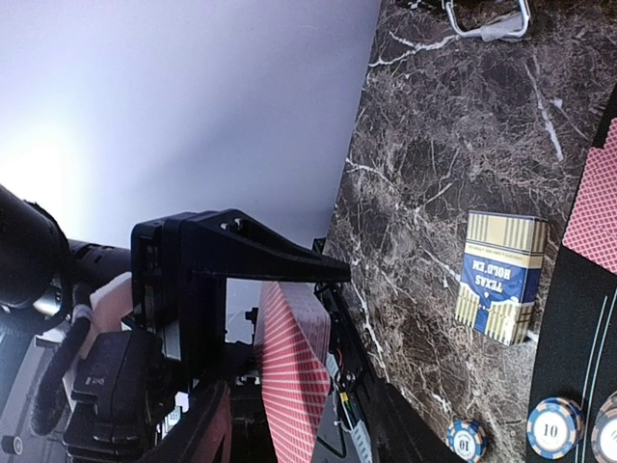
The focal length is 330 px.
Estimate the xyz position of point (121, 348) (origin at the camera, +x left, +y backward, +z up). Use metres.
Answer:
(0.060, -0.097, -0.040)

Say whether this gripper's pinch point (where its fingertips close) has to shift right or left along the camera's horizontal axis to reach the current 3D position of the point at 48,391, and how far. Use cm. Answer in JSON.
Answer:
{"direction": "left", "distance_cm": 7.1}

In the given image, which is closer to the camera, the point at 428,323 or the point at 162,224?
the point at 162,224

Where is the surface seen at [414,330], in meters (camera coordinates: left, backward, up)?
(-0.123, -0.331, -0.106)

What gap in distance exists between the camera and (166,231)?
0.14m

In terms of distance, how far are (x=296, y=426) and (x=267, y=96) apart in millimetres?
497

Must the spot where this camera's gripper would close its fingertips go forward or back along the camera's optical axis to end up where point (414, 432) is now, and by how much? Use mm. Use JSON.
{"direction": "back", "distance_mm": 30}

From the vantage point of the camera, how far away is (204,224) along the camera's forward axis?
140 millimetres

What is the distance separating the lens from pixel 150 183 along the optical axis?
0.53 metres

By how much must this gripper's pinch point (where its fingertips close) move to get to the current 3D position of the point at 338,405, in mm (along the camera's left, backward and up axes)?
(-63, -390, -229)

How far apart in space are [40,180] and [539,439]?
0.75m

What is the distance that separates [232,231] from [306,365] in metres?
0.08

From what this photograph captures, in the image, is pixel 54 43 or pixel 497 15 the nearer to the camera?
pixel 497 15

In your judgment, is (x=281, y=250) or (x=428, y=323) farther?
(x=428, y=323)

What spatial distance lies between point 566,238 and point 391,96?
305 mm

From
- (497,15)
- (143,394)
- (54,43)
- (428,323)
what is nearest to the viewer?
(143,394)

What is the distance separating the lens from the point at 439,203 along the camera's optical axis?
1.009ft

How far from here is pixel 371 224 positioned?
17.55 inches

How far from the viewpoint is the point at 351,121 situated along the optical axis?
0.55 metres

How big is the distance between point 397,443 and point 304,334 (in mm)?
52

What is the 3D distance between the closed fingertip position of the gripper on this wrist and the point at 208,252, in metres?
0.07

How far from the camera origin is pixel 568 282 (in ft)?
0.53

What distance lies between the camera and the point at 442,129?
0.30m

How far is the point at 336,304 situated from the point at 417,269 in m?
0.21

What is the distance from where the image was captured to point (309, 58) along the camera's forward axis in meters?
0.49

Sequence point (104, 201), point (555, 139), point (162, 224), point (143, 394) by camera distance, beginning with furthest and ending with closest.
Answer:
point (104, 201) > point (555, 139) > point (162, 224) > point (143, 394)

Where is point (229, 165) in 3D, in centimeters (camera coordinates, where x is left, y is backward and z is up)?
(12.0, -55.2, 11.4)
